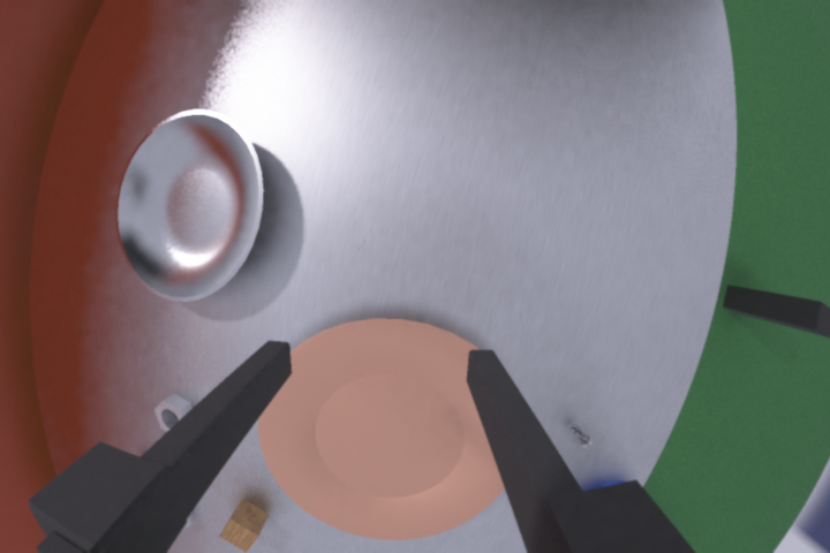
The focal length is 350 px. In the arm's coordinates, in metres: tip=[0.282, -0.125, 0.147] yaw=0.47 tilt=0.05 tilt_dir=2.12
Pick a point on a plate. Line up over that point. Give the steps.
Plate: at (380, 431)
Spot straight below the gripper: (391, 309)
Gap right in the picture ≈ -0.006 m
Gap up in the picture ≈ -0.095 m
Picture right, in the arm's axes = (cos(yaw), sin(yaw)) = (cos(0.47), sin(0.47)) = (0.892, 0.453)
Picture up, in the arm's axes = (-sin(yaw), cos(yaw)) = (-0.453, 0.892)
Move = gap right × picture right + gap up × picture up = -0.006 × (0.892, 0.453) + (-0.095) × (-0.453, 0.892) = (0.038, -0.087) m
Goal = tip + move = (0.282, -0.125) + (0.038, -0.087) = (0.320, -0.212) m
Length of the move = √(0.038² + (-0.087)²) = 0.095 m
Lined up before the move (within 0.02 m)? 0.095 ≥ 0.02, so no
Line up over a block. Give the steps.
Block: at (244, 525)
Spot straight below the gripper: (391, 309)
Gap right in the picture ≈ -0.126 m
Gap up in the picture ≈ -0.201 m
Picture right, in the arm's axes = (cos(yaw), sin(yaw)) = (cos(0.47), sin(0.47)) = (0.892, 0.453)
Picture up, in the arm's axes = (-sin(yaw), cos(yaw)) = (-0.453, 0.892)
Move = gap right × picture right + gap up × picture up = -0.126 × (0.892, 0.453) + (-0.201) × (-0.453, 0.892) = (-0.021, -0.236) m
Goal = tip + move = (0.282, -0.125) + (-0.021, -0.236) = (0.261, -0.361) m
Length of the move = √((-0.021)² + (-0.236)²) = 0.237 m
Lined up before the move (within 0.02 m)? 0.237 ≥ 0.02, so no
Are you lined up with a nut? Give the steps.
Nut: at (175, 406)
Spot straight below the gripper: (391, 309)
Gap right in the picture ≈ -0.180 m
Gap up in the picture ≈ -0.091 m
Picture right, in the arm's axes = (cos(yaw), sin(yaw)) = (cos(0.47), sin(0.47)) = (0.892, 0.453)
Picture up, in the arm's axes = (-sin(yaw), cos(yaw)) = (-0.453, 0.892)
Move = gap right × picture right + gap up × picture up = -0.180 × (0.892, 0.453) + (-0.091) × (-0.453, 0.892) = (-0.119, -0.163) m
Goal = tip + move = (0.282, -0.125) + (-0.119, -0.163) = (0.163, -0.288) m
Length of the move = √((-0.119)² + (-0.163)²) = 0.202 m
Lined up (within 0.02 m)? 0.202 ≥ 0.02, so no
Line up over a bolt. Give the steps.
Bolt: at (580, 434)
Spot straight below the gripper: (391, 309)
Gap right in the picture ≈ 0.158 m
Gap up in the picture ≈ -0.102 m
Picture right, in the arm's axes = (cos(yaw), sin(yaw)) = (cos(0.47), sin(0.47)) = (0.892, 0.453)
Picture up, in the arm's axes = (-sin(yaw), cos(yaw)) = (-0.453, 0.892)
Move = gap right × picture right + gap up × picture up = 0.158 × (0.892, 0.453) + (-0.102) × (-0.453, 0.892) = (0.187, -0.019) m
Goal = tip + move = (0.282, -0.125) + (0.187, -0.019) = (0.469, -0.144) m
Length of the move = √(0.187² + (-0.019)²) = 0.188 m
Lined up before the move (within 0.02 m)? 0.188 ≥ 0.02, so no
